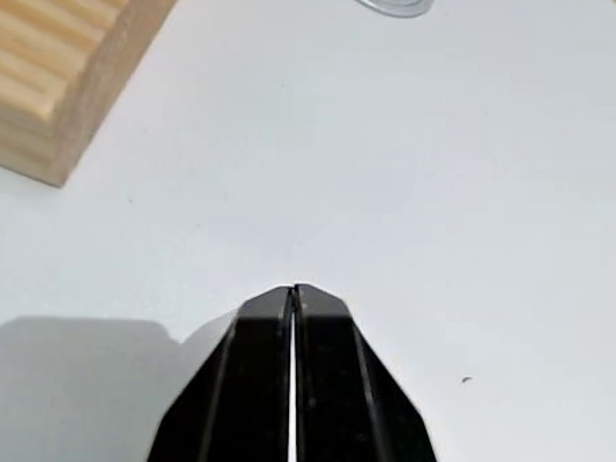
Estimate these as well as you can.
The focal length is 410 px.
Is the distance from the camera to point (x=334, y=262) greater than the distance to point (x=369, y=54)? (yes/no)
no

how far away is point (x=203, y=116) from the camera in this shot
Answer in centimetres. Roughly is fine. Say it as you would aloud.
thirteen centimetres

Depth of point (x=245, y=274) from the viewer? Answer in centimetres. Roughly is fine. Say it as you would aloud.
twelve centimetres

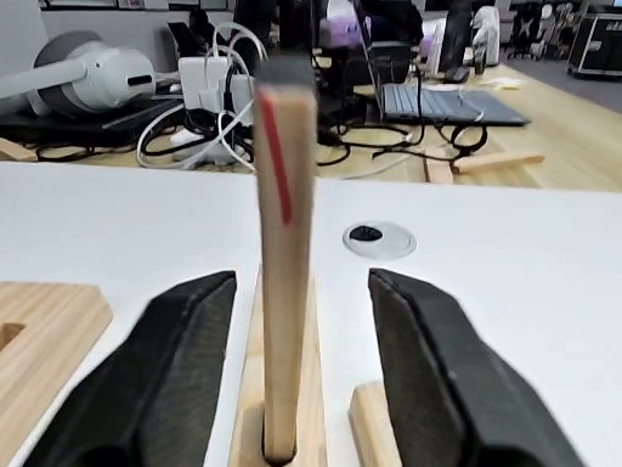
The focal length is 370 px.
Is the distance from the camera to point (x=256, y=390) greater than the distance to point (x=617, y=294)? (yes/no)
no

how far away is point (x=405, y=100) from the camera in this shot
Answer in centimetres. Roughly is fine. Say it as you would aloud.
seventy-six centimetres

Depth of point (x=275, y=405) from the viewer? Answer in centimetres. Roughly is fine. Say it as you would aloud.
ten centimetres

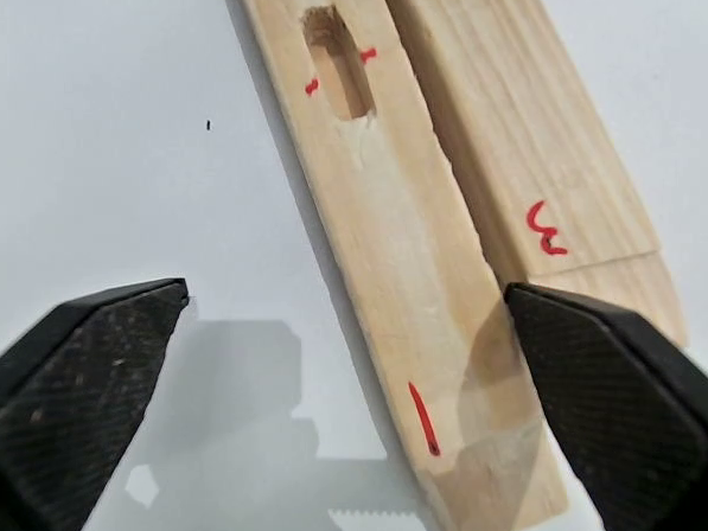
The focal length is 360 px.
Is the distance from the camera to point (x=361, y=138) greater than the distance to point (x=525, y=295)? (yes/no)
yes

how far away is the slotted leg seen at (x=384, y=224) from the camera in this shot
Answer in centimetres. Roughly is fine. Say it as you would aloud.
eleven centimetres

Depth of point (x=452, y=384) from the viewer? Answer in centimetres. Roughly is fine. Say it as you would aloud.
ten centimetres

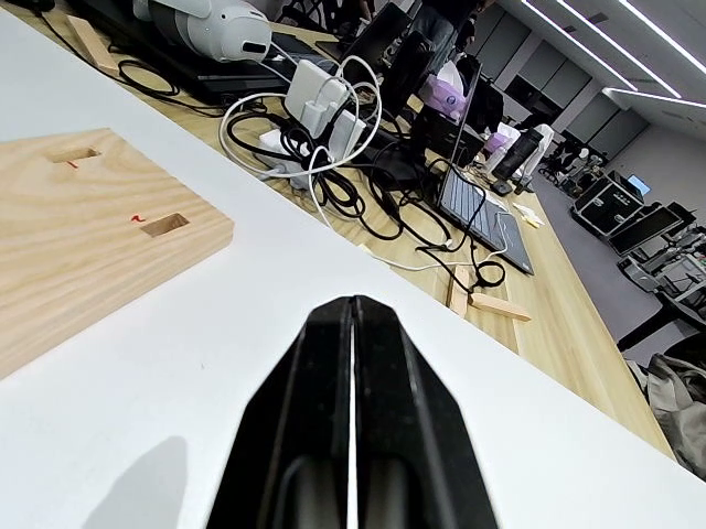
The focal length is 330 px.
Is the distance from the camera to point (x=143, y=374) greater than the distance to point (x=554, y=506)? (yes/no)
no

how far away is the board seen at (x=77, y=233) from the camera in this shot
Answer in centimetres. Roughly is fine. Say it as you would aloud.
twenty centimetres

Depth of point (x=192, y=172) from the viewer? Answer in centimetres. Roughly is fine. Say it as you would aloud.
thirty-four centimetres

